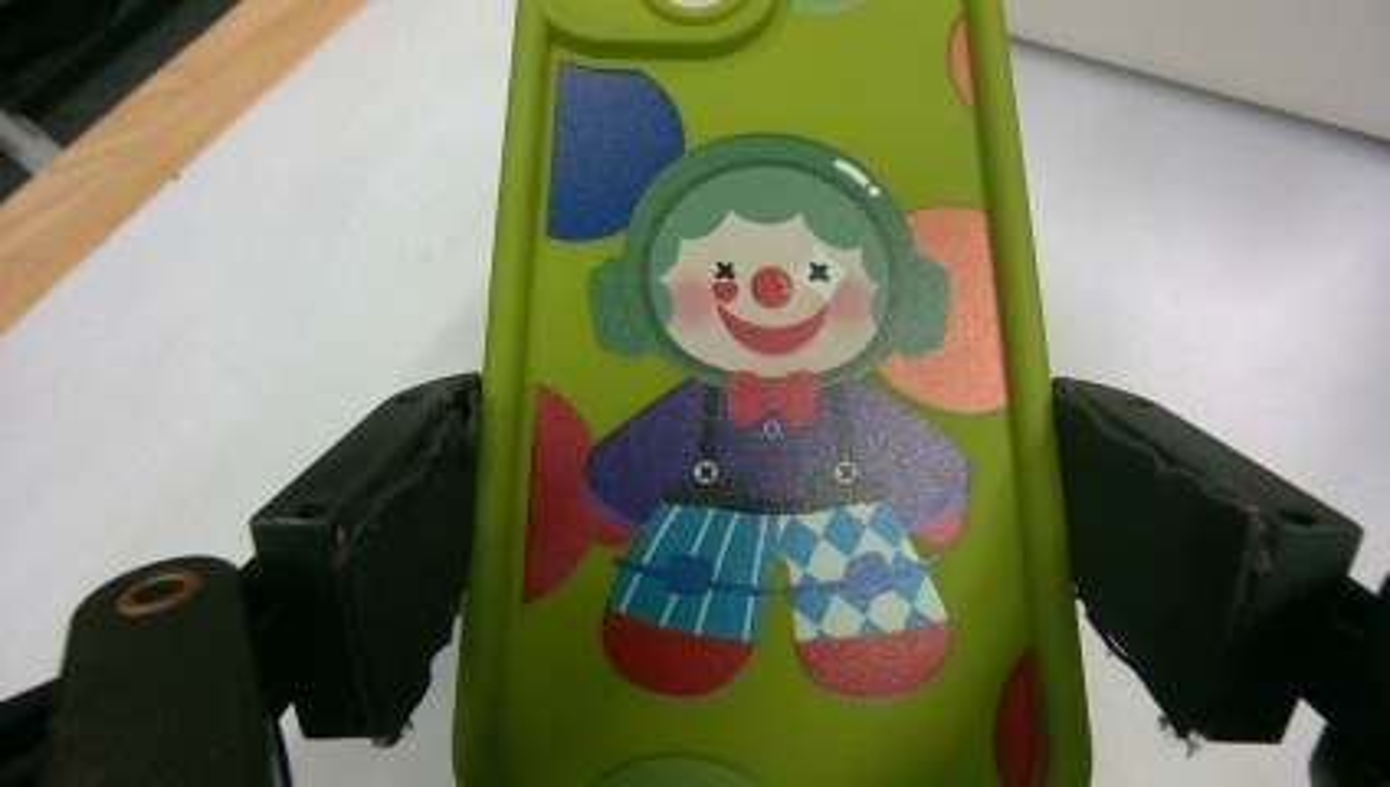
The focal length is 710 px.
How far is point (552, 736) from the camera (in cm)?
7.8
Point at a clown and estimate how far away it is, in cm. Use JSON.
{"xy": [775, 467], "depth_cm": 8.5}
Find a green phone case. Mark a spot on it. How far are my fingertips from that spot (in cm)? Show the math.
Where the fingertips would meet: at (755, 441), depth ≈ 11.4 cm
Green phone case: at (768, 614), depth ≈ 8.1 cm
Forward = object depth - fingertip depth = 8.1 - 11.4 = -3.3 cm
Right of the fingertips ≈ -0.1 cm
Down from the fingertips ≈ 1.8 cm
Distance = √(forward² + right² + down²) = √((-3.3)² + (-0.1)² + 1.8²) = 3.8 cm
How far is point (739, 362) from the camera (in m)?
0.09
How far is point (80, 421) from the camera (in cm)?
22.4
